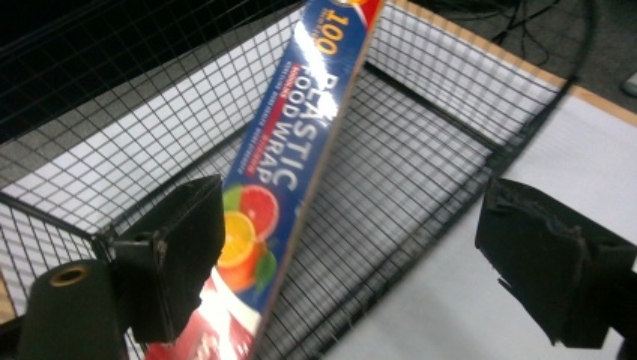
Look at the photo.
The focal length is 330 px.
farther from camera: pixel [439, 90] or pixel [202, 251]? Answer: pixel [439, 90]
I'd like to know the distance between pixel [540, 74] and pixel [440, 200]. In m, please. Answer: 0.185 meters
Estimate how far from the lens pixel [335, 167] is. In m, please. Answer: 0.300 meters
